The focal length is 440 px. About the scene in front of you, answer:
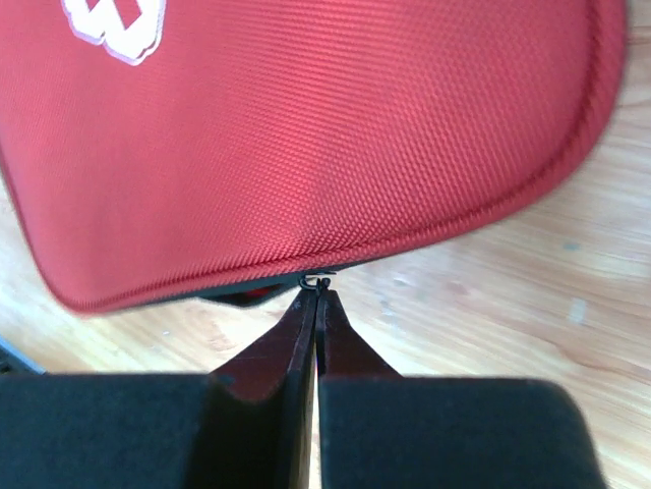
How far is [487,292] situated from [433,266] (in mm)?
28

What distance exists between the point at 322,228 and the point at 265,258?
22mm

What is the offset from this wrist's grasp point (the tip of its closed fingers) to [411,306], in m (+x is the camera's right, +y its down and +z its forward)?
(0.047, 0.013, 0.076)

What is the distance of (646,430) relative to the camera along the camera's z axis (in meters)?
0.18

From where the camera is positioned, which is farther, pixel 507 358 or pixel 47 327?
pixel 47 327

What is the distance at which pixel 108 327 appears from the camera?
38.5 centimetres

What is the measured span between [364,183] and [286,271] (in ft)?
0.11

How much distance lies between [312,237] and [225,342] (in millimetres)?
212

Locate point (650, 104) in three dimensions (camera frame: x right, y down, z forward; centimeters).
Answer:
(11.9, -5.1, 15.4)

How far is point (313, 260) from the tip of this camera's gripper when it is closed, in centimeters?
3.1

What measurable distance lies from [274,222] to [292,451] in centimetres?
7.7

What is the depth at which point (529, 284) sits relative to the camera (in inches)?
7.55

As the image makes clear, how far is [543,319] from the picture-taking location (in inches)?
7.56

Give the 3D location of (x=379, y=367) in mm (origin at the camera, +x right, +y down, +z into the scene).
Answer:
(10, 23, 82)

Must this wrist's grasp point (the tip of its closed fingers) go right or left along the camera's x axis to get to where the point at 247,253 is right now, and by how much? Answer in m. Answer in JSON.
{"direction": "left", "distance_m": 0.021}

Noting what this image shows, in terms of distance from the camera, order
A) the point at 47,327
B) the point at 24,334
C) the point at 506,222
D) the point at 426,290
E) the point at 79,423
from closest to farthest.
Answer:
the point at 79,423 → the point at 506,222 → the point at 426,290 → the point at 47,327 → the point at 24,334

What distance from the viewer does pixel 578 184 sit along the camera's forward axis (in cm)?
17.2

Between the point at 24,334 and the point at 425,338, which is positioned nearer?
the point at 425,338

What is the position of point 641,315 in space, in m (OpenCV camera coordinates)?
(0.128, 0.029, 0.172)

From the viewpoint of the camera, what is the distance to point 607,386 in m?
0.18

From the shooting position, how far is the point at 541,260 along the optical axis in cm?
18.7

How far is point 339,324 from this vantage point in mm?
108

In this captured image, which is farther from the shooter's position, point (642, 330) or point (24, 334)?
point (24, 334)

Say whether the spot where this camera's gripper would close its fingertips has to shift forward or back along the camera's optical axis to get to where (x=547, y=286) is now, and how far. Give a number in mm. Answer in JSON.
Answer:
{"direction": "forward", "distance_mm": 38}

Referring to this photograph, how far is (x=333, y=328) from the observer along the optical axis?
10.4 cm

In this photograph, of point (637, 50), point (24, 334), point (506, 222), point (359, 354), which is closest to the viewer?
point (359, 354)

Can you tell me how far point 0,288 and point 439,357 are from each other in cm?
48.9
